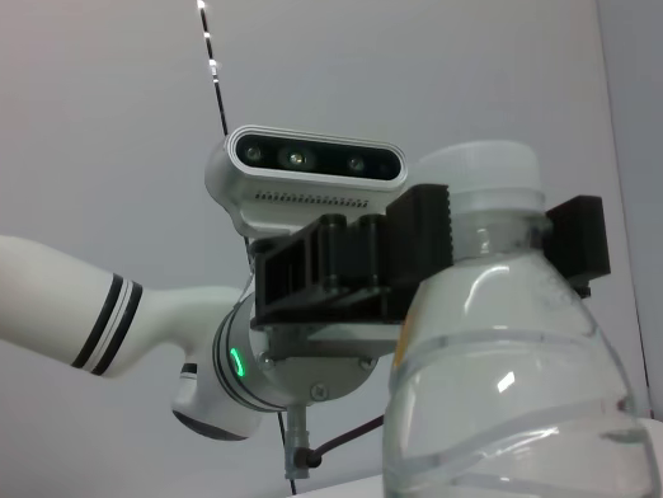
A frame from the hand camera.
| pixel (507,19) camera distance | 794 millimeters |
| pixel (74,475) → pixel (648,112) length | 650 millimeters |
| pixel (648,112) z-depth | 751 millimeters |
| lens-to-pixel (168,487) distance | 750 millimeters |
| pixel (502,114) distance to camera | 798 millimeters |
